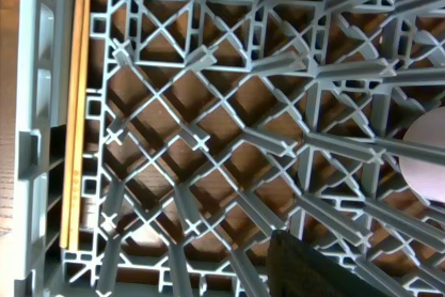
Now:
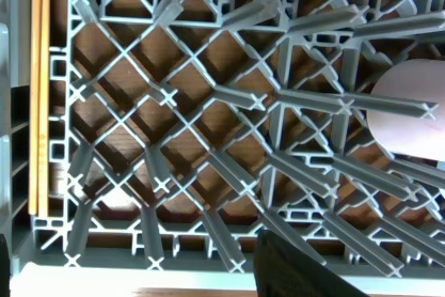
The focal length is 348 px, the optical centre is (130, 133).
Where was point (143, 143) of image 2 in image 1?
[172, 181]
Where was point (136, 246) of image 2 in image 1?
[163, 283]
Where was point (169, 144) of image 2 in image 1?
[197, 183]
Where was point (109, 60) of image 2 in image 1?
[141, 101]
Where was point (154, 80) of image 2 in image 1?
[184, 121]
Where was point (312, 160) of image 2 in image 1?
[342, 204]
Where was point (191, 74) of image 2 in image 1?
[220, 115]
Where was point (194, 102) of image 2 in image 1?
[223, 141]
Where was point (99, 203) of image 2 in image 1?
[128, 239]
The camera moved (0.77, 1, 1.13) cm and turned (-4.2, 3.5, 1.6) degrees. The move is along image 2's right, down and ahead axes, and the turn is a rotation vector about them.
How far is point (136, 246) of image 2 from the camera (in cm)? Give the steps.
In image 1: (163, 283)
Lens distortion: small
With the camera's turn undone = (163, 283) rotated by (4.2, -3.5, -1.6) degrees = (145, 252)
Disparity in x = 145 - 136 = 9 px, too small to triangulate
Depth: about 30.2 cm
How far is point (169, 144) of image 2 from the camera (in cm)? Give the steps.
In image 1: (197, 183)
Lens distortion: small
With the camera's turn undone = (197, 183) rotated by (4.2, -3.5, -1.6) degrees = (176, 155)
Disparity in y = 155 - 144 = 11 px
Pixels from centre = 155 - 133 = 22 px
Depth = (focal length * move down - pixels from centre * move ahead) / disparity = (348 * 1 - 22 * 1.13) / 11 = (348 - 24.86) / 11 = 323.14 / 11 = 29.4 cm
